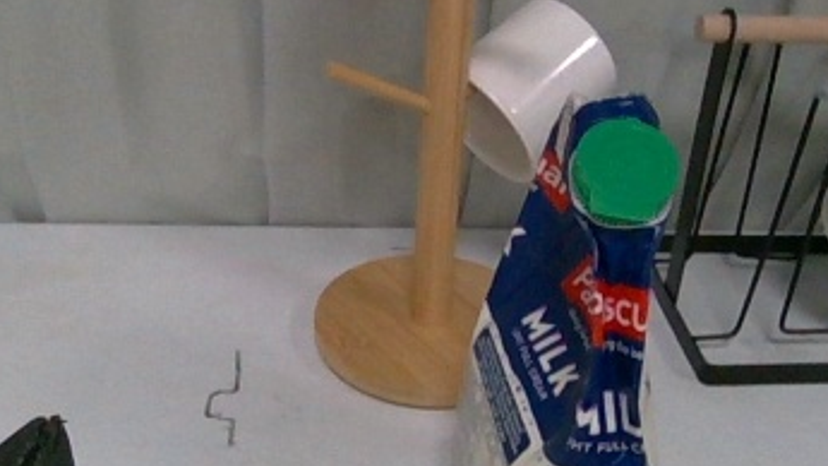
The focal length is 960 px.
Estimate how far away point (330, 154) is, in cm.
58.4
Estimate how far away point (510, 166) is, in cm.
49.8
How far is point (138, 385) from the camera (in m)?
0.497
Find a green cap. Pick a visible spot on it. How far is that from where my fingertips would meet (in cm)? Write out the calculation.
Where the fingertips would meet: at (441, 428), depth: about 10.2 cm
Green cap: at (622, 162), depth: about 28.1 cm
Forward = object depth - fingertip depth = 28.1 - 10.2 = 17.9 cm
Right of the fingertips: about 6.9 cm
Down from the fingertips: about -4.0 cm
Straight-line distance = sqrt(forward^2 + right^2 + down^2) = sqrt(17.9^2 + 6.9^2 + (-4.0)^2) = 19.6 cm
